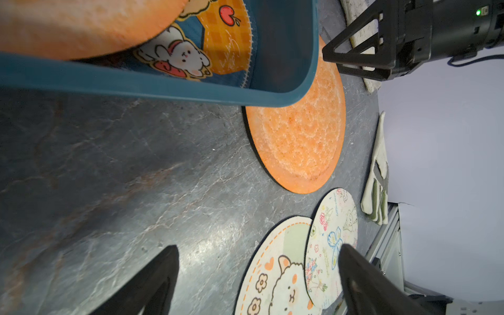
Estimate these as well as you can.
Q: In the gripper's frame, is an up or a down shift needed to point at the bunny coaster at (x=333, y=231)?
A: down
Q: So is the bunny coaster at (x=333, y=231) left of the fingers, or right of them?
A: right
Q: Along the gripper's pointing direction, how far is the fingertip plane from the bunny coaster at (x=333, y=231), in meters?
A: about 0.140 metres
